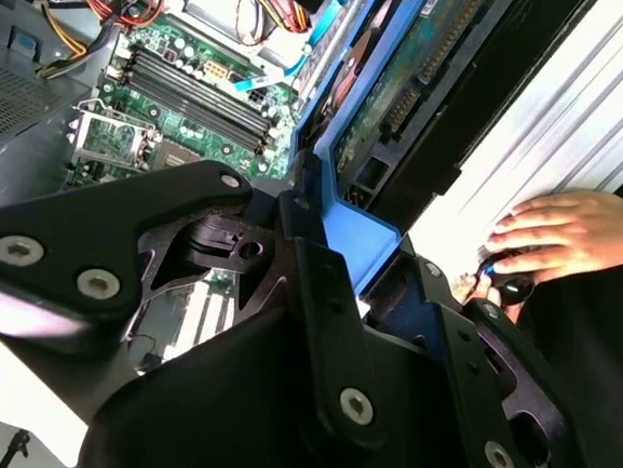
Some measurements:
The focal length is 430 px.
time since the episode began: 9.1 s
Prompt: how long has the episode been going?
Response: 9.1 seconds

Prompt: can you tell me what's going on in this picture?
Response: a black robot gripper is reaching over an open desktop computer near a blue drive carrier, while someone's hands hold a small dark object off to the right.

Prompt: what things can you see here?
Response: there's a black gripper, an open computer case with a green circuit board, a blue plastic frame, some coloured wires and a person's hands.

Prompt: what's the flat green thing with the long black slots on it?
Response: it's a computer motherboard, and the long black slots are for memory.

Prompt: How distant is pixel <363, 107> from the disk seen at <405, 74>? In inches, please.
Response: Roughly 1.0 in.

